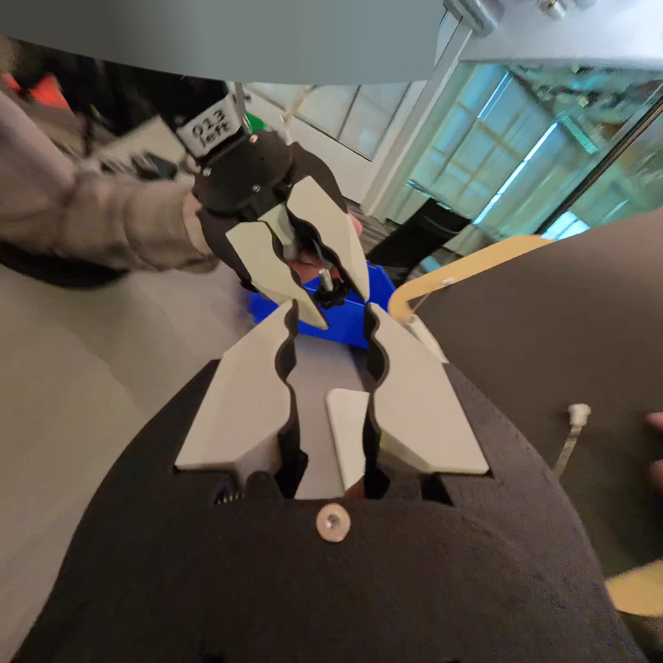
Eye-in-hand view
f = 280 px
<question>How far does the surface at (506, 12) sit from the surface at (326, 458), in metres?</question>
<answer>Roughly 5.518 metres in a straight line.</answer>
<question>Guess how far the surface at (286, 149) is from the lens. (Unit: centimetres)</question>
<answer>Around 19.2 centimetres.</answer>
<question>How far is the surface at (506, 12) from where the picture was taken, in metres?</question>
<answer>The surface at (506, 12) sits about 3.401 metres away.</answer>
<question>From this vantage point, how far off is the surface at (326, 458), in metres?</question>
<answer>The camera is 0.349 metres from the surface at (326, 458).</answer>
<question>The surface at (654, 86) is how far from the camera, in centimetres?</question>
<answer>The surface at (654, 86) sits about 295.7 centimetres away.</answer>
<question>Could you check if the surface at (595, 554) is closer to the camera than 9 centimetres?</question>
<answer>No</answer>
